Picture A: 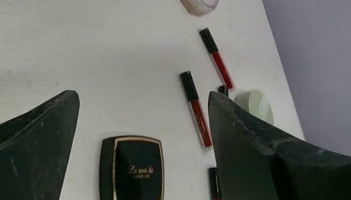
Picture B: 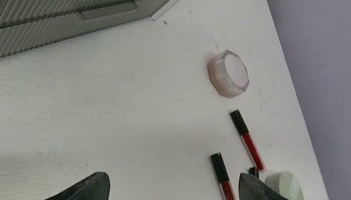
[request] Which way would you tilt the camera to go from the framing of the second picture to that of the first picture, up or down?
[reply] Down
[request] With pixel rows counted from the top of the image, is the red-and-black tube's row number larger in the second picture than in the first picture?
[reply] Yes
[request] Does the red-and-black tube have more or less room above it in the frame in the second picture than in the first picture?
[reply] More
